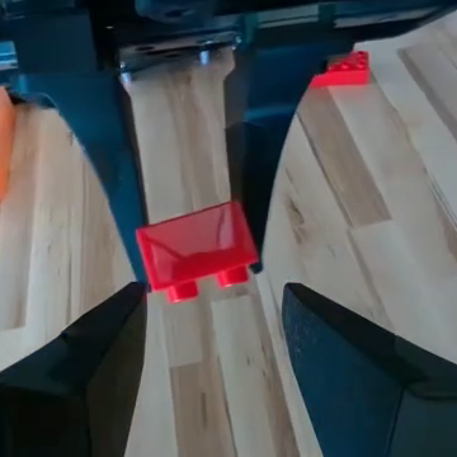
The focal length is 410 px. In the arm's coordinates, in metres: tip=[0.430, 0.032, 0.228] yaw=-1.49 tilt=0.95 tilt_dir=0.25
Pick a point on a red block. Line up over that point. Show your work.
Red block: at (197, 246)
Spot straight below the gripper: (274, 431)
Gap right in the image: about -0.006 m
Gap up in the image: about 0.017 m
Image right, in the arm's axes = (cos(yaw), sin(yaw)) = (cos(-1.49), sin(-1.49)) = (0.081, -0.997)
Image up, in the arm's axes = (-sin(yaw), cos(yaw)) = (0.997, 0.081)
Move = gap right * image right + gap up * image up = -0.006 * (0.081, -0.997) + 0.017 * (0.997, 0.081) = (0.016, 0.007) m
Target = tip + move = (0.430, 0.032) + (0.016, 0.007) = (0.446, 0.039) m
Distance to move = sqrt(0.016^2 + 0.007^2) = 0.017 m
Lined up before moving (within 0.02 m)? 0.017 < 0.02, so yes
